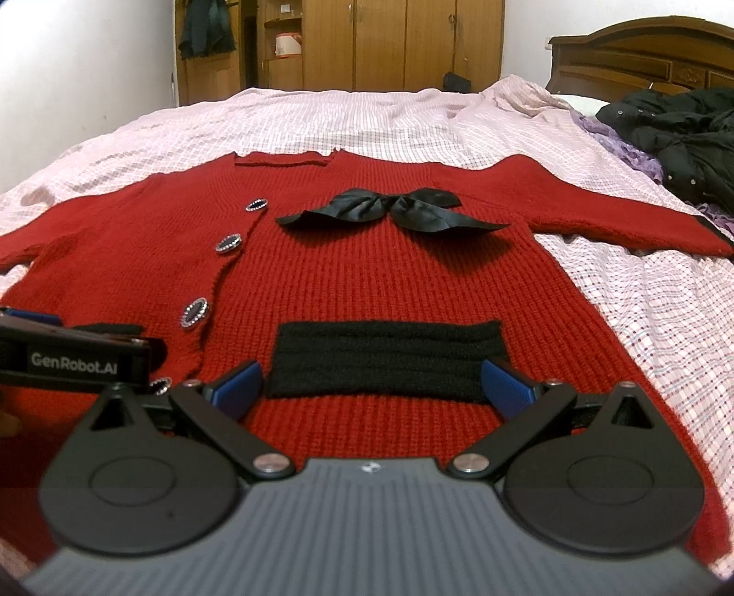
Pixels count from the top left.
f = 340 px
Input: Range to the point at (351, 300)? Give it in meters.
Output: 0.188 m.
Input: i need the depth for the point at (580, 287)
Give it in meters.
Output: 0.194 m.
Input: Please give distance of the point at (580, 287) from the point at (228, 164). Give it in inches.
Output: I get 15.7 in.
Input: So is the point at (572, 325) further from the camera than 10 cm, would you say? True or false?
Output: True
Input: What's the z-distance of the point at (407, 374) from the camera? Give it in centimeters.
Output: Close to 14.8 cm.
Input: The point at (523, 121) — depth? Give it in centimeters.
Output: I'd estimate 66.7 cm.
